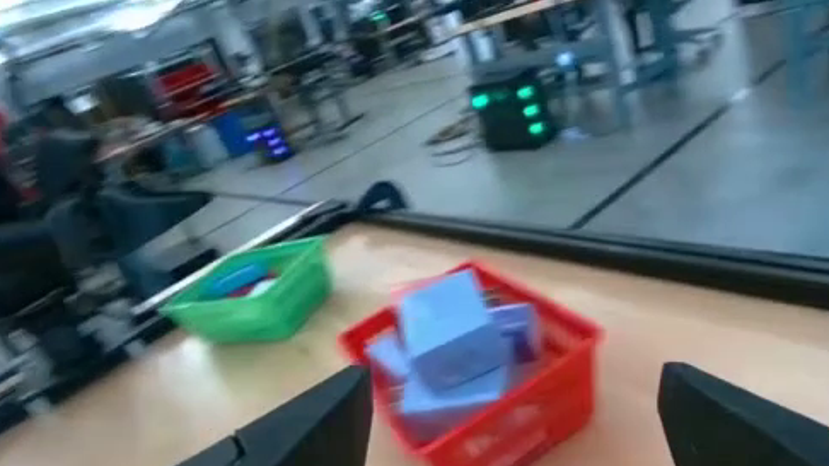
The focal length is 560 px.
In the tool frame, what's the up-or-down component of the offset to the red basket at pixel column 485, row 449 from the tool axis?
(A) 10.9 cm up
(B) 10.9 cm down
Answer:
(B)
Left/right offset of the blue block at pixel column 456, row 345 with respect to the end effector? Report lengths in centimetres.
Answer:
1.8 cm left
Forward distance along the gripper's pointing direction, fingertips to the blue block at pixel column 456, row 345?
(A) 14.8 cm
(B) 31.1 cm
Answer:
(A)
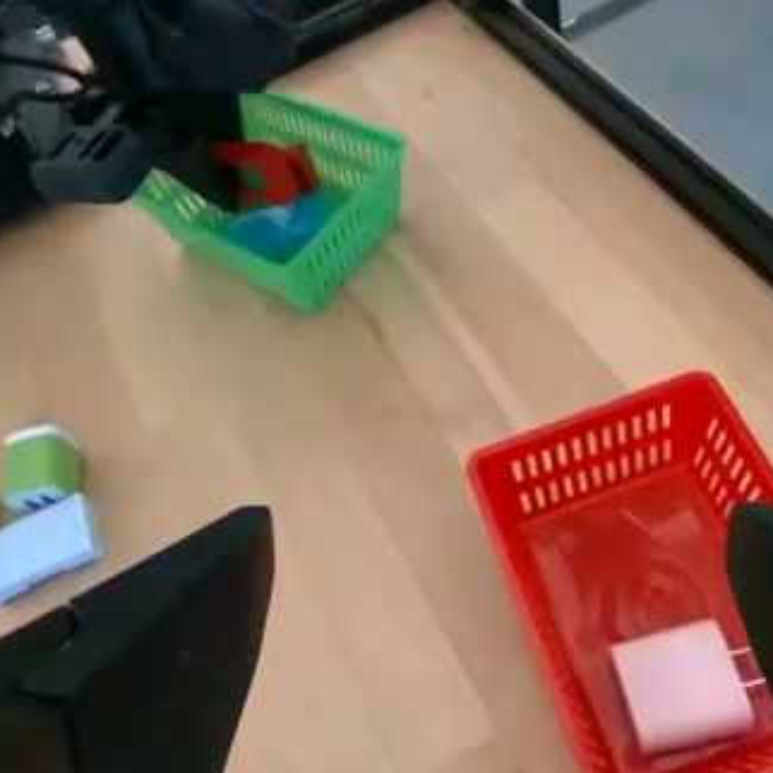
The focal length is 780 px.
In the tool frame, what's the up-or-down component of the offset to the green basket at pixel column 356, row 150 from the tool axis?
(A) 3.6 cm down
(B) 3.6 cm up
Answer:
(B)
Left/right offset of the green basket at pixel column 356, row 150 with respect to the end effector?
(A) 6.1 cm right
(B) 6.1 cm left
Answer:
(B)
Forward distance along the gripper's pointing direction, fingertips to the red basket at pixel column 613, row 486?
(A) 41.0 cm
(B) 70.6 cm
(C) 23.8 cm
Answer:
(C)
